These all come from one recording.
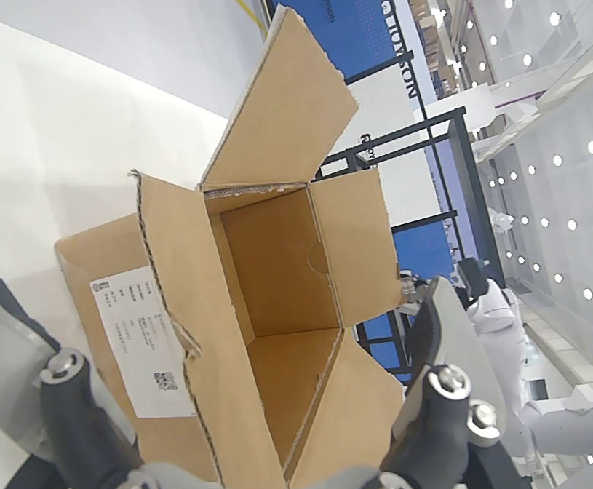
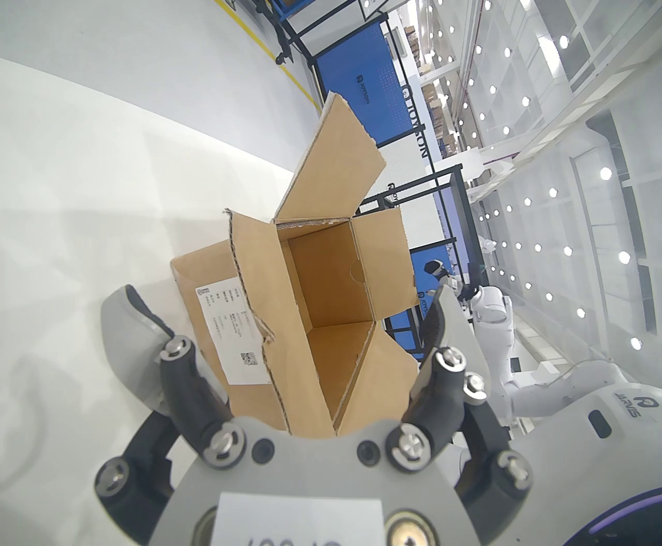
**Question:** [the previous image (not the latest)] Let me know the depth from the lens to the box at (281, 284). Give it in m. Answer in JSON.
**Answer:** {"answer_m": 0.55}

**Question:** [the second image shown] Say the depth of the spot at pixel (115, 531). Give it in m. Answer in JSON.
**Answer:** {"answer_m": 0.19}

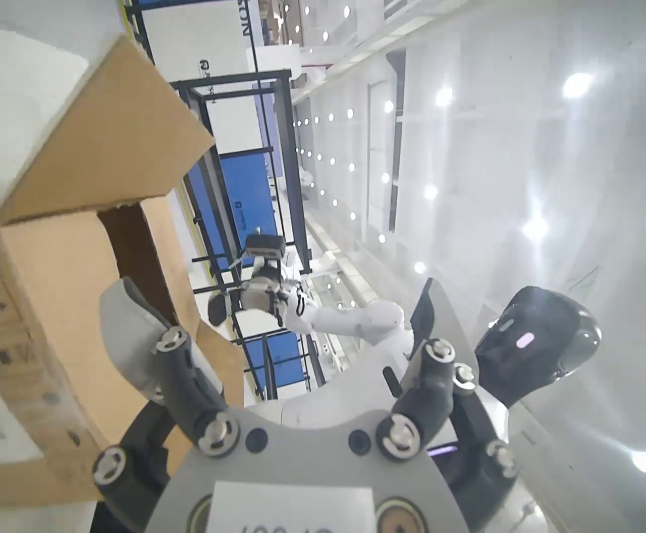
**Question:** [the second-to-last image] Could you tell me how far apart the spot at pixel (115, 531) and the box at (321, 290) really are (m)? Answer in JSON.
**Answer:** {"answer_m": 0.46}

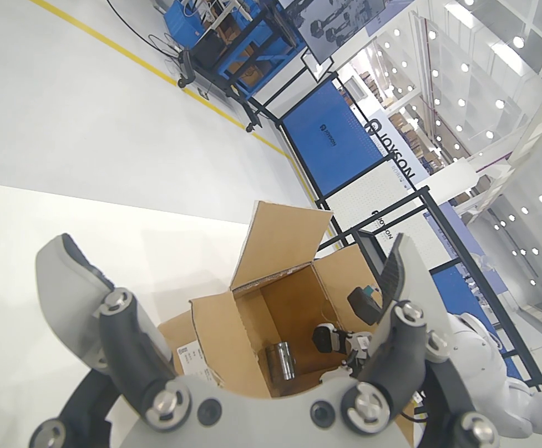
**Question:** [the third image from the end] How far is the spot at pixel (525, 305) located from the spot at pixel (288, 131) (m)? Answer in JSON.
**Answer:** {"answer_m": 6.21}

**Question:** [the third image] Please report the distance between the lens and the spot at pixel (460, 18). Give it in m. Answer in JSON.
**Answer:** {"answer_m": 3.71}

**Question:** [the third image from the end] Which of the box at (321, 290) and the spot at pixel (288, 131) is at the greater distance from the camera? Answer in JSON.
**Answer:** {"answer": "spot at pixel (288, 131)"}

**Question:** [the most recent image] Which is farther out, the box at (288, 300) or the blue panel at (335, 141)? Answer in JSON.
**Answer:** {"answer": "blue panel"}

